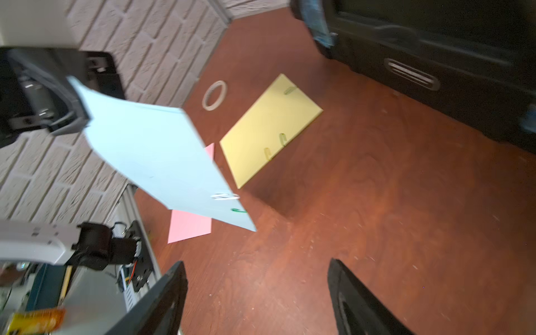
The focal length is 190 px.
**Question:** In the camera's image, would moving the yellow document at (283, 110) straight to the right head it toward the pink document at (188, 226)?
**Answer:** no

**Question:** In standard pixel coordinates, does the yellow document at (283, 110) have a larger x-coordinate than the pink document at (188, 226)?
**Answer:** yes

**Question:** Suppose the photo is turned upside down. Does the yellow document at (283, 110) end up nearer the bottom than the pink document at (188, 226)?
**Answer:** yes

**Question:** If you rotated this photo by 180 degrees, would the pink document at (188, 226) be the higher of the two, compared with the yellow document at (283, 110)?
**Answer:** yes

